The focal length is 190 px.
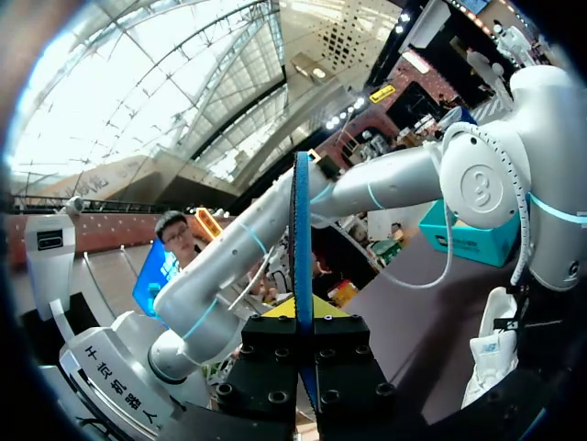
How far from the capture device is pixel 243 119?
524.7 centimetres

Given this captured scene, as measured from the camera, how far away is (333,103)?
5977 millimetres

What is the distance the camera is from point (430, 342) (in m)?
0.367

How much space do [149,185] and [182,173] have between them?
44.69 inches

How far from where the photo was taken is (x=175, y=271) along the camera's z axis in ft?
3.454

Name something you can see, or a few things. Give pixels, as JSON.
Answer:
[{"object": "insole", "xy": [302, 231]}]

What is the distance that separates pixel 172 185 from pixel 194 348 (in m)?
5.804

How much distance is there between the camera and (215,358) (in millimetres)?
279

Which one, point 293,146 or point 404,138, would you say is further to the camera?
point 293,146

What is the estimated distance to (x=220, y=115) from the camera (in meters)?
4.531

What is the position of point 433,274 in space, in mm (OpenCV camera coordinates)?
(459, 174, 576)

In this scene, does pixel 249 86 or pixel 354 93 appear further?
pixel 354 93

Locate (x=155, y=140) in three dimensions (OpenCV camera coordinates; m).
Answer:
(-3.703, -2.108, 3.313)

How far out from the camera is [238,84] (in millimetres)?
4128

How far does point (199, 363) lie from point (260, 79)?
6.377m

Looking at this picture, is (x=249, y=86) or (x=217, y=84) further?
(x=249, y=86)

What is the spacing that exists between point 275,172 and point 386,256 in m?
6.175

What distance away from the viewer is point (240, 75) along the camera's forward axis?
3.894 metres
